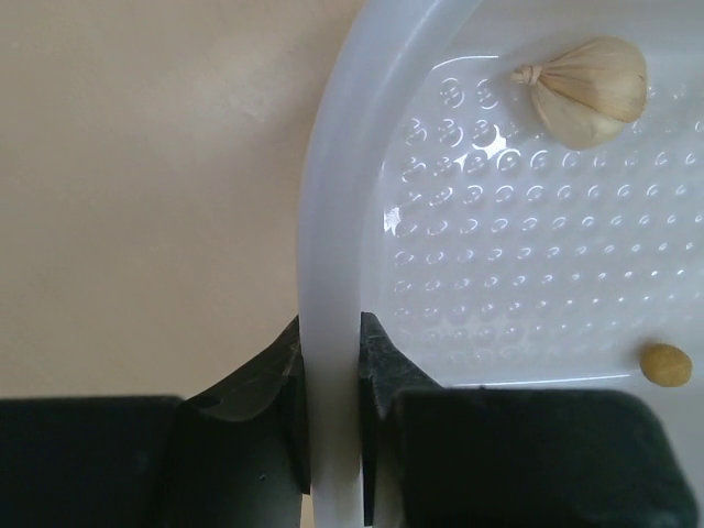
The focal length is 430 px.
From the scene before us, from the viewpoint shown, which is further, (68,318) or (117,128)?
(68,318)

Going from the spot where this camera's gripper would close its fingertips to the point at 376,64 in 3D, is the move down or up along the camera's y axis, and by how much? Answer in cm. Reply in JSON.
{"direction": "up", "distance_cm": 5.7}

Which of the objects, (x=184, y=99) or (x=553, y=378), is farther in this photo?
(x=553, y=378)

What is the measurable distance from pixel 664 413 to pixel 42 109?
389mm

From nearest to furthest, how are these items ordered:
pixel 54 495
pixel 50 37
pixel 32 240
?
pixel 54 495 < pixel 50 37 < pixel 32 240

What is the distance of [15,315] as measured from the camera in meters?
0.261

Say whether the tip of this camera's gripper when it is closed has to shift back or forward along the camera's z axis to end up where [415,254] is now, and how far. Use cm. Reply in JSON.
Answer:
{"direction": "forward", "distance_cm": 7.1}

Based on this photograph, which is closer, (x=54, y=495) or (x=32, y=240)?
(x=54, y=495)

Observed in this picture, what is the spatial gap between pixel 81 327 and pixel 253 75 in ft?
0.614

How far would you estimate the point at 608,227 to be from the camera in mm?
221

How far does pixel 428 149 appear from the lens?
198 millimetres

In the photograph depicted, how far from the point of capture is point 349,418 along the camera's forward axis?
0.106 meters

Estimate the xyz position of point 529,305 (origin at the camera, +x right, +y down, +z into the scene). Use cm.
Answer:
(9.7, 1.9, 23.8)

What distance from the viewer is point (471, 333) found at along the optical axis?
243 mm

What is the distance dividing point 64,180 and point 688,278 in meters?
0.346

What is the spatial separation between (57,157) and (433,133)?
19.4cm

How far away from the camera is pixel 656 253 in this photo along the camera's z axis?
0.753 ft

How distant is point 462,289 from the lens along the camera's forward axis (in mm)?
231

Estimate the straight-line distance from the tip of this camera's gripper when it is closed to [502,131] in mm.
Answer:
119

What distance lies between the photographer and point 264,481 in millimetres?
61

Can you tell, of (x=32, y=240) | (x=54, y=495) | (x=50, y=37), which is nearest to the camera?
(x=54, y=495)

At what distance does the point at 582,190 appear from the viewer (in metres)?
0.212

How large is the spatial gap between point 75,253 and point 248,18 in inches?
6.38

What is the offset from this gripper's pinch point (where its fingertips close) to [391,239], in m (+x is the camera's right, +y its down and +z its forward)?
(0.024, -0.032, 0.066)

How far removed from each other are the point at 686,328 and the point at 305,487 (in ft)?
0.853

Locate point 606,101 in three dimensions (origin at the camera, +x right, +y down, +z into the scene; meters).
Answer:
(0.107, -0.071, 0.181)

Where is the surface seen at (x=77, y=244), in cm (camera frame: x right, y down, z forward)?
(-15.9, -1.5, 24.4)
